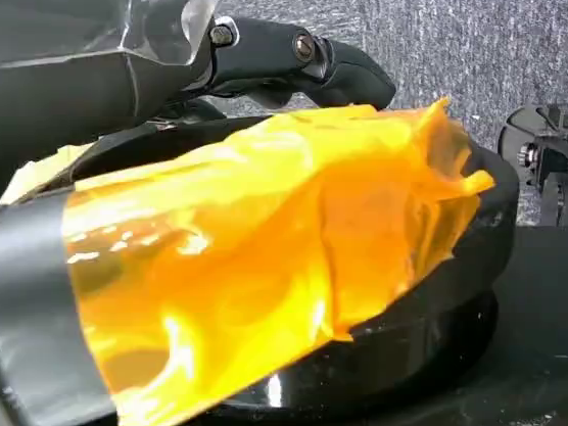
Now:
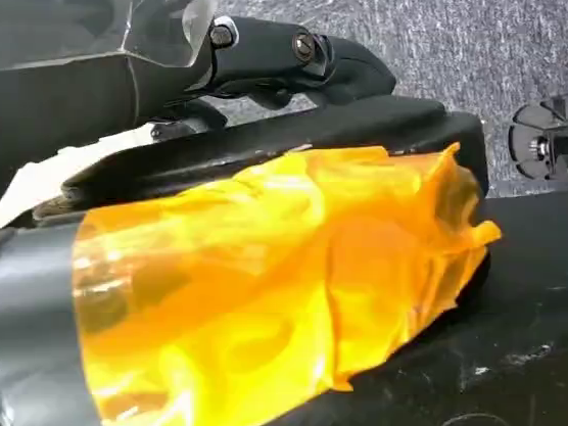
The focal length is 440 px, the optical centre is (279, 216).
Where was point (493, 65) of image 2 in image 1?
[497, 62]
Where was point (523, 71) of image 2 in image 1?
[525, 73]
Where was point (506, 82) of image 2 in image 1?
[507, 81]
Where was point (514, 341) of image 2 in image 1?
[520, 409]
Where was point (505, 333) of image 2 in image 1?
[512, 400]
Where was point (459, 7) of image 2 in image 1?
out of view
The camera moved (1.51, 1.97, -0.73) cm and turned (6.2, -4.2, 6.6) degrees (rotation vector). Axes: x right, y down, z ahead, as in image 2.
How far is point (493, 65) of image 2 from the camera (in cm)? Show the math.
In image 1: (497, 62)
Lens distortion: small
Corrected for the turn = (497, 62) rotated by (-6.2, 4.2, -6.6) degrees = (513, 83)
Parallax in x = 513 − 493 = 20 px
Pixels from centre = 513 − 279 = 234 px
Depth = (focal length × move right − pixels from centre × move ahead) / parallax = (440 × 1.51 − 234 × (-0.73)) / 20 = (664.4 − (-170.82)) / 20 = 835.22 / 20 = 41.8 cm
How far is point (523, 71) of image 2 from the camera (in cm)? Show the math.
In image 1: (525, 73)
Lens distortion: small
Corrected for the turn = (525, 73) rotated by (-6.2, 4.2, -6.6) degrees = (544, 90)
Parallax in x = 544 − 523 = 21 px
Pixels from centre = 544 − 279 = 265 px
Depth = (focal length × move right − pixels from centre × move ahead) / parallax = (440 × 1.51 − 265 × (-0.73)) / 21 = (664.4 − (-193.45)) / 21 = 857.85 / 21 = 40.9 cm
